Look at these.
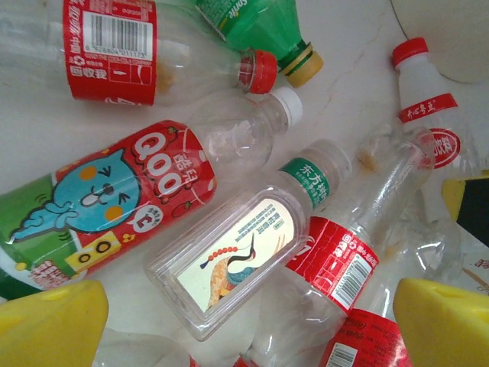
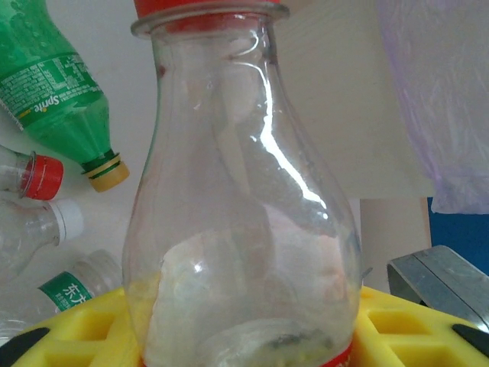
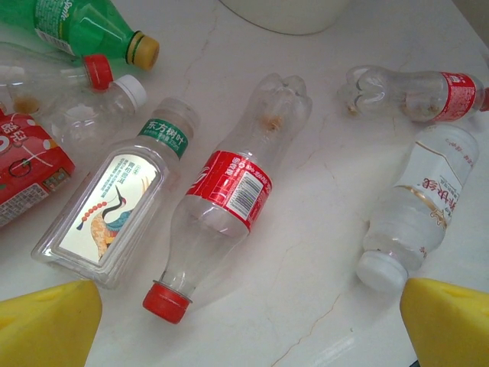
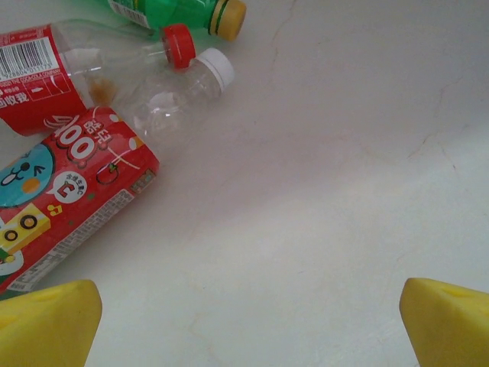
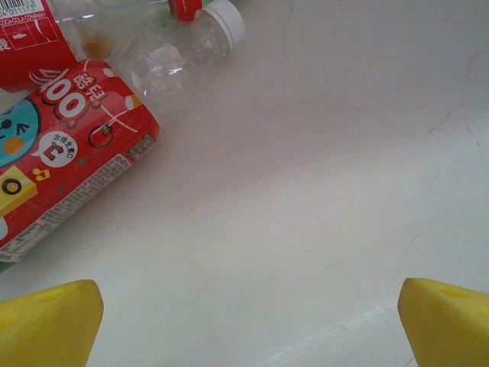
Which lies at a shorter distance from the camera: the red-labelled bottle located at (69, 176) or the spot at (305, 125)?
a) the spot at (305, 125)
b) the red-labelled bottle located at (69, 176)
b
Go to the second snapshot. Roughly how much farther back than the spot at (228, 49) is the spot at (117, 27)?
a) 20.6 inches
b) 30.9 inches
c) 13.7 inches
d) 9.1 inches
d
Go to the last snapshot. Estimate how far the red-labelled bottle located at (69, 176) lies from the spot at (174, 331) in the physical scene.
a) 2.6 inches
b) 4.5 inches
b
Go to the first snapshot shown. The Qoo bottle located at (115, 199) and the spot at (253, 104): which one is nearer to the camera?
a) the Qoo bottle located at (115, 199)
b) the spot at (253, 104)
a
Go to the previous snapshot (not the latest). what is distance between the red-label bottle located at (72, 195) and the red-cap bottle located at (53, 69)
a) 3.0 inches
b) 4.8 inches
a
